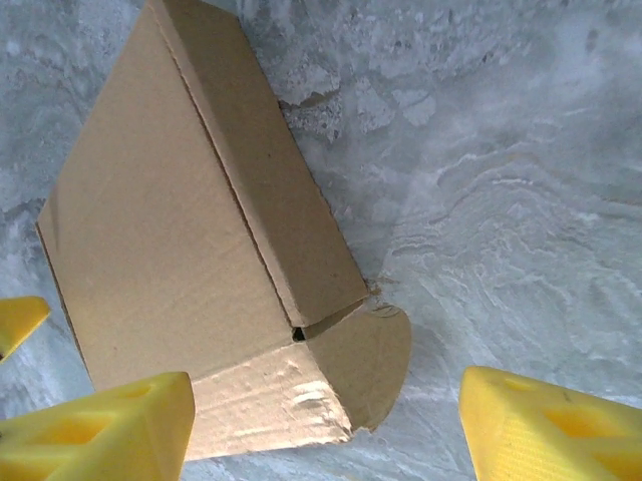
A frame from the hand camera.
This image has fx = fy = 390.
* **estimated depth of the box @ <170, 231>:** 16.4 centimeters
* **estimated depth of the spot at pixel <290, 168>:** 15.6 centimeters
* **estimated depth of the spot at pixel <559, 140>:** 11.0 centimeters
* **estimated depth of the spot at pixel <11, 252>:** 45.6 centimeters
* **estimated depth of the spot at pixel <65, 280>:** 25.0 centimeters
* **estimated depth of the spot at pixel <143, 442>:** 7.0 centimeters
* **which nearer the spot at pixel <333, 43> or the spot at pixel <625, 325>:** The spot at pixel <625, 325>
